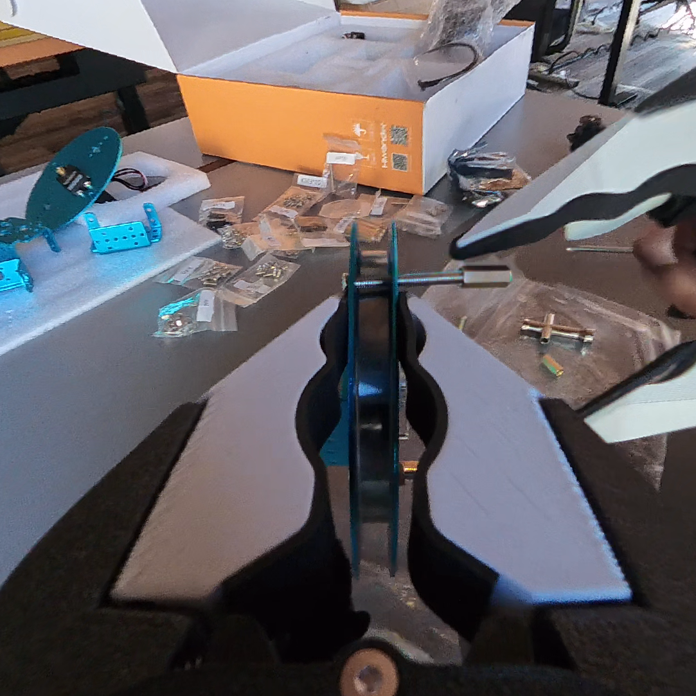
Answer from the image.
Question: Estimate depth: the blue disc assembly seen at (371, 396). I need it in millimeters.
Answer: 132 millimeters

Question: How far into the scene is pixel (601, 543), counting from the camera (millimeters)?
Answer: 67 millimeters

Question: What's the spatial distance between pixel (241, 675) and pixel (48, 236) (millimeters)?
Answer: 486 millimeters

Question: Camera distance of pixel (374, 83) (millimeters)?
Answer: 573 millimeters

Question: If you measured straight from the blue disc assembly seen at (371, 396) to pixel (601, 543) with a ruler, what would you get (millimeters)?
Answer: 72 millimeters

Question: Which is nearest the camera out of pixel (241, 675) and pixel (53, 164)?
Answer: Pixel (241, 675)

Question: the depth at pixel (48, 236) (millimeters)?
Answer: 455 millimeters

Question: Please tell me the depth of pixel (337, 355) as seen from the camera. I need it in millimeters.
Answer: 123 millimeters

